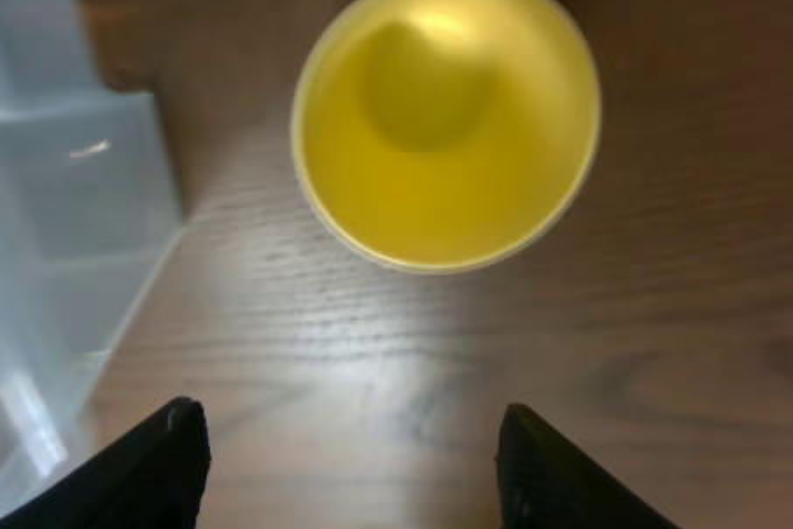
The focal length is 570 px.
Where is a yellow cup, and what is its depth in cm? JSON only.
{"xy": [445, 105], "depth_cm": 21.9}
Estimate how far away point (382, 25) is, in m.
0.209
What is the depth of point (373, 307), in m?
0.259
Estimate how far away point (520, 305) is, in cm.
25.3
